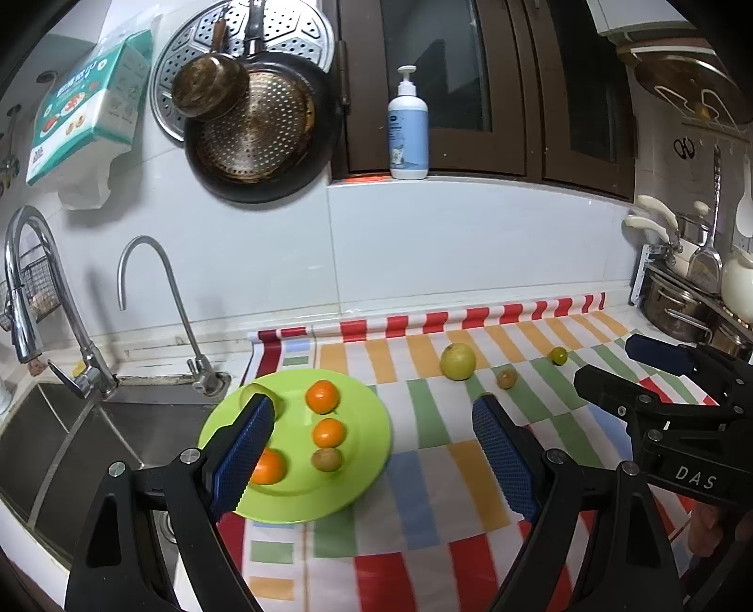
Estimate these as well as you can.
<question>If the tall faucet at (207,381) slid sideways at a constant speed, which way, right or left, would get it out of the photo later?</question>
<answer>Right.</answer>
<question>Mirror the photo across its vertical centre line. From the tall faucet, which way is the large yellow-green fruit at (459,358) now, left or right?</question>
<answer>Left.</answer>
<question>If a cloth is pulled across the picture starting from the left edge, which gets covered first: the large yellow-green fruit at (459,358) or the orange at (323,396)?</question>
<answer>The orange.</answer>
